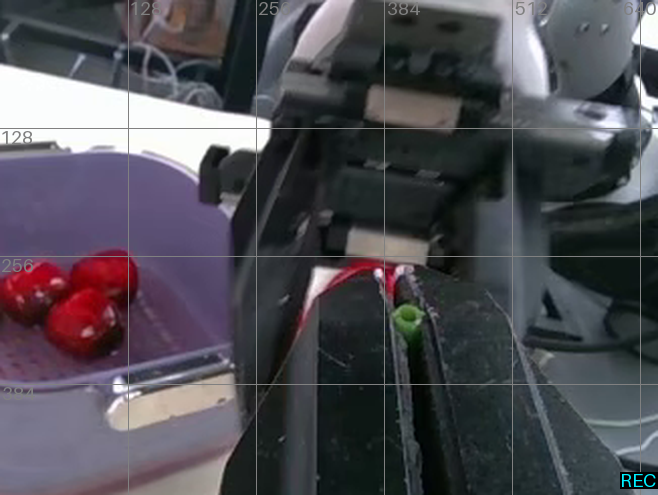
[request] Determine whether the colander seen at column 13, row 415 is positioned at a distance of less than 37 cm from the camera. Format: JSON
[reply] {"value": true}
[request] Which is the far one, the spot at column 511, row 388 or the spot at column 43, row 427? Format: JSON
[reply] {"value": "spot at column 43, row 427"}
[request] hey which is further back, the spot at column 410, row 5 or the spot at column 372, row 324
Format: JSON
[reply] {"value": "spot at column 410, row 5"}
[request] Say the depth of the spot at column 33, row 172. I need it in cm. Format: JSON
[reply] {"value_cm": 37.0}
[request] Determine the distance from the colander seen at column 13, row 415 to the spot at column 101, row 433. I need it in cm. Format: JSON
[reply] {"value_cm": 3.6}
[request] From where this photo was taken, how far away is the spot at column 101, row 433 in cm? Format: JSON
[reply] {"value_cm": 28.0}
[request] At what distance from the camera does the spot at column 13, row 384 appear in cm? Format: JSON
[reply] {"value_cm": 24.6}
